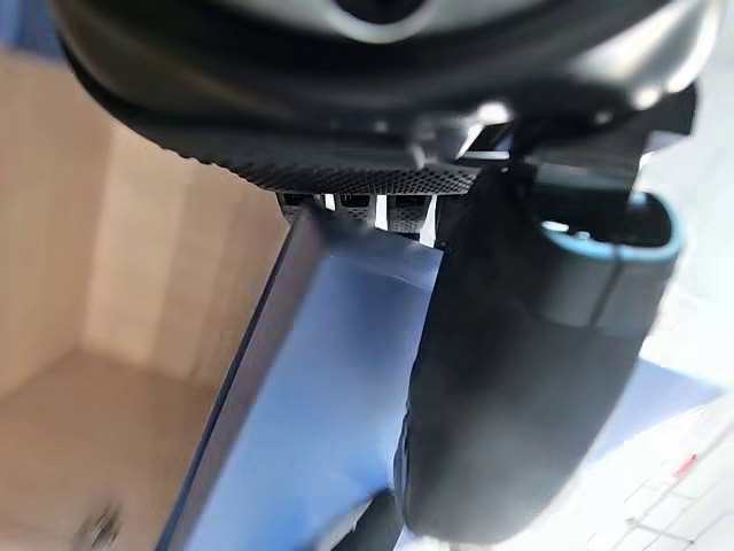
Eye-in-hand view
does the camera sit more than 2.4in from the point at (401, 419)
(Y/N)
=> Y
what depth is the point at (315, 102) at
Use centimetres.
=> Its depth is about 4.8cm.
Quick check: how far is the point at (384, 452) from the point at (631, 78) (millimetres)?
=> I get 128mm.
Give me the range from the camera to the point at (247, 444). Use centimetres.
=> 13.1cm.
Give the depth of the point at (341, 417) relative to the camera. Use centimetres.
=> 11.6cm.
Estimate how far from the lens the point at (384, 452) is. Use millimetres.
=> Looks like 131mm.
